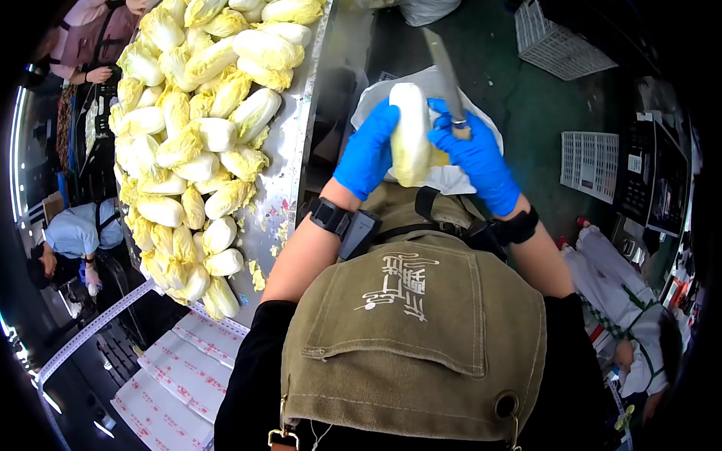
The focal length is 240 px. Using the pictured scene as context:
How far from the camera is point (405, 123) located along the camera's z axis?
271 mm

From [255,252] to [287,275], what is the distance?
36.0cm

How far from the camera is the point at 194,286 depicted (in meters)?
0.559

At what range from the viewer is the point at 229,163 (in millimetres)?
464

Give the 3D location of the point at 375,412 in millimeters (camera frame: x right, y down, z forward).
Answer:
(9, 101, 98)

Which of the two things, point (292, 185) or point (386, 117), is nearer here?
point (386, 117)

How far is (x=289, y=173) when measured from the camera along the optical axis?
1.702 ft

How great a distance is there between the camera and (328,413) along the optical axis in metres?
0.096

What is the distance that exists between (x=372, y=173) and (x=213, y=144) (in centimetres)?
35.6

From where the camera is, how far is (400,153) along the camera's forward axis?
298 mm

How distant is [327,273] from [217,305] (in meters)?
0.619

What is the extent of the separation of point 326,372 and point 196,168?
1.699 ft

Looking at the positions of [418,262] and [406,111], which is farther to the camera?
[406,111]

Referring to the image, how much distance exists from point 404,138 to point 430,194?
0.435 feet

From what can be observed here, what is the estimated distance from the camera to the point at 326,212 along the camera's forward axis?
303mm

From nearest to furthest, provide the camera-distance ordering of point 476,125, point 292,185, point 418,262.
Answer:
point 418,262
point 476,125
point 292,185

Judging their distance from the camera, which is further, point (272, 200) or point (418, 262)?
point (272, 200)

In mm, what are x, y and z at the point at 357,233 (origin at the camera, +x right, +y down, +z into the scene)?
(-5, 10, 298)

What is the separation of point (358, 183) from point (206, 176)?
1.248 feet

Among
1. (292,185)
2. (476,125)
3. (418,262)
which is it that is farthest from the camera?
(292,185)

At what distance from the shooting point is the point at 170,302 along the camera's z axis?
4.177 feet

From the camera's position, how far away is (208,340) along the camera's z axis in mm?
987

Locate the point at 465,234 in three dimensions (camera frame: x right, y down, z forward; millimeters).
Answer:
(153, 13, 324)
